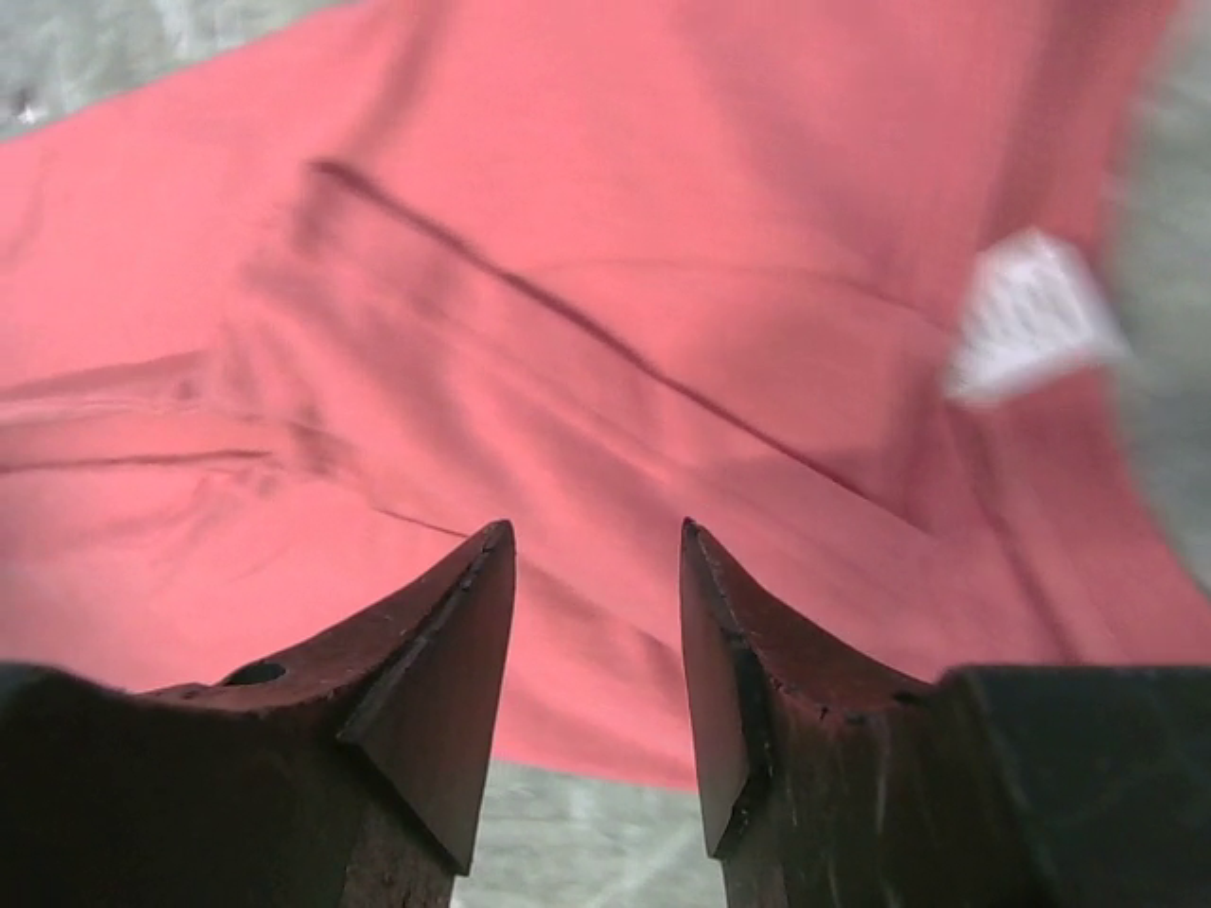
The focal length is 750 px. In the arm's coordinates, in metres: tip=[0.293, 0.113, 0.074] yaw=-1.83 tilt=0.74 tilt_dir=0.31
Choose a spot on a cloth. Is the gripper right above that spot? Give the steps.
Cloth: pixel (413, 273)
Where the gripper would land: (680, 480)
Gap right in the picture ≈ -0.087 m
Gap up in the picture ≈ 0.049 m
Picture right, in the arm's axes = (cos(yaw), sin(yaw)) = (cos(-1.83), sin(-1.83)) = (-0.256, -0.967)
Picture up, in the arm's axes = (-sin(yaw), cos(yaw)) = (0.967, -0.256)
Move = gap right × picture right + gap up × picture up = -0.087 × (-0.256, -0.967) + 0.049 × (0.967, -0.256) = (0.070, 0.072) m
Goal = tip + move = (0.293, 0.113) + (0.070, 0.072) = (0.363, 0.185) m
Length of the move = √(0.070² + 0.072²) = 0.100 m
Lined up (within 0.02 m)? 0.100 ≥ 0.02, so no
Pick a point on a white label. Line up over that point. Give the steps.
White label: pixel (1035, 322)
Where the gripper would land: (680, 480)
Gap right in the picture ≈ 0.075 m
Gap up in the picture ≈ 0.042 m
Picture right, in the arm's axes = (cos(yaw), sin(yaw)) = (cos(-1.83), sin(-1.83)) = (-0.256, -0.967)
Picture up, in the arm's axes = (-sin(yaw), cos(yaw)) = (0.967, -0.256)
Move = gap right × picture right + gap up × picture up = 0.075 × (-0.256, -0.967) + 0.042 × (0.967, -0.256) = (0.021, -0.083) m
Goal = tip + move = (0.293, 0.113) + (0.021, -0.083) = (0.314, 0.030) m
Length of the move = √(0.021² + (-0.083)²) = 0.086 m
Lined up already (within 0.02 m)? 0.086 ≥ 0.02, so no
